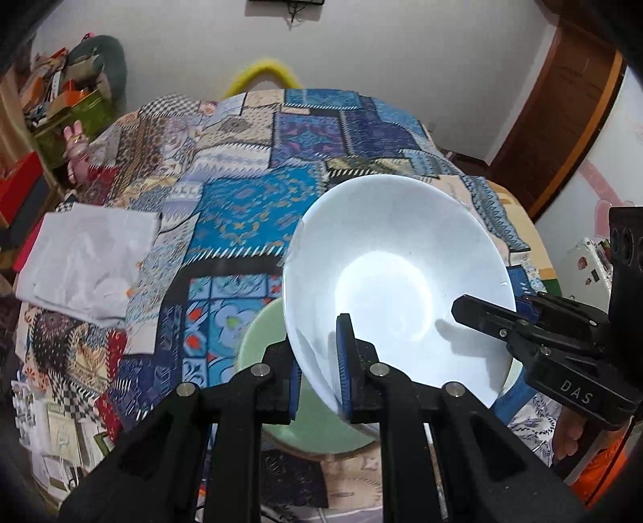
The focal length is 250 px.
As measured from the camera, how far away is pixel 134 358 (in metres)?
0.21

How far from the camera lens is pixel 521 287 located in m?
0.35

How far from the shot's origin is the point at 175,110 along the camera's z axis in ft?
2.07

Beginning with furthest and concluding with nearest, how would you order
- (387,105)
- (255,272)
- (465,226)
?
(387,105), (255,272), (465,226)

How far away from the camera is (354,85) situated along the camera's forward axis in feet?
4.25

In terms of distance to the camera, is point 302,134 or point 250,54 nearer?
point 302,134

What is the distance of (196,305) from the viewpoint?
0.821 feet

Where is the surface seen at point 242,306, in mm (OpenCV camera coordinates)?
(-86, 50, 256)

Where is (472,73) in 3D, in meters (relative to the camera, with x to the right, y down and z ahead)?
(1.133, -1.410, 1.199)

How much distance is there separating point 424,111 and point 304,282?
77.16 inches

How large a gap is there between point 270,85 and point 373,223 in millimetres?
1489

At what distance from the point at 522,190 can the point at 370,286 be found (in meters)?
2.33

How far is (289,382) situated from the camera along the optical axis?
76mm

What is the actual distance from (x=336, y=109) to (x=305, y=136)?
188 millimetres

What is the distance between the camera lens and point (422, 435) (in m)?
0.05

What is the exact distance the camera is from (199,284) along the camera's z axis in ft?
0.87

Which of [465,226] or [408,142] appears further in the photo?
[408,142]

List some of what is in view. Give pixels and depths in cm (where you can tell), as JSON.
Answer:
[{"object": "wooden door", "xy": [563, 112]}, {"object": "patchwork bedspread", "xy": [240, 209], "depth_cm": 33.8}, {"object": "large white bowl", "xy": [396, 290], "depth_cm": 15.5}, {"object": "pale green bowl", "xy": [260, 335], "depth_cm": 19.7}, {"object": "white folded cloth", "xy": [88, 257]}]
